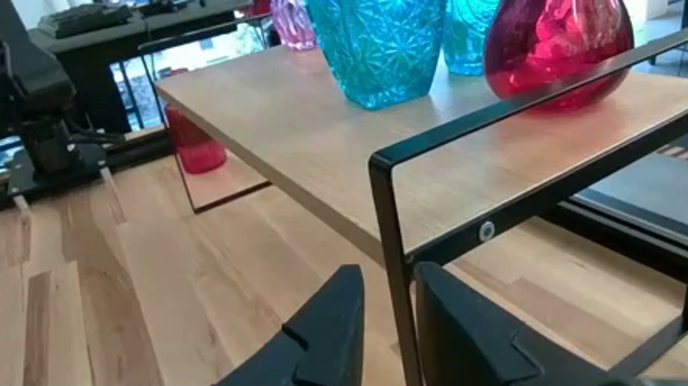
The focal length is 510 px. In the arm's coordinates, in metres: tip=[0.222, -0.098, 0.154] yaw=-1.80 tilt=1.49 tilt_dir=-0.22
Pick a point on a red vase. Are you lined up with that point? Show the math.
Red vase: pixel (562, 27)
Where the gripper would land, going straight down: below the picture
Offset right in the picture ≈ 0.093 m
Offset up in the picture ≈ 0.147 m
Picture right, in the arm's axes = (cos(yaw), sin(yaw)) = (cos(-1.80), sin(-1.80)) = (-0.227, -0.974)
Picture up, in the arm's axes = (-sin(yaw), cos(yaw)) = (0.974, -0.227)
Move = offset right * picture right + offset up * picture up = 0.093 * (-0.227, -0.974) + 0.147 * (0.974, -0.227) = (0.122, -0.124) m
Goal = tip + move = (0.222, -0.098) + (0.122, -0.124) = (0.344, -0.222) m
Distance to move = sqrt(0.122^2 + (-0.124)^2) = 0.174 m
Lined up (within 0.02 m)? 0.174 >= 0.02, so no
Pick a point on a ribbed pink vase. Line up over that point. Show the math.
Ribbed pink vase: pixel (294, 25)
Where the gripper would land, going straight down: below the picture
Offset right in the picture ≈ -0.053 m
Offset up in the picture ≈ 0.409 m
Picture right, in the arm's axes = (cos(yaw), sin(yaw)) = (cos(-1.80), sin(-1.80)) = (-0.227, -0.974)
Picture up, in the arm's axes = (-sin(yaw), cos(yaw)) = (0.974, -0.227)
Move = offset right * picture right + offset up * picture up = -0.053 * (-0.227, -0.974) + 0.409 * (0.974, -0.227) = (0.410, -0.041) m
Goal = tip + move = (0.222, -0.098) + (0.410, -0.041) = (0.632, -0.139) m
Distance to move = sqrt(0.410^2 + (-0.041)^2) = 0.412 m
Lined up before moving (within 0.02 m)? 0.412 >= 0.02, so no
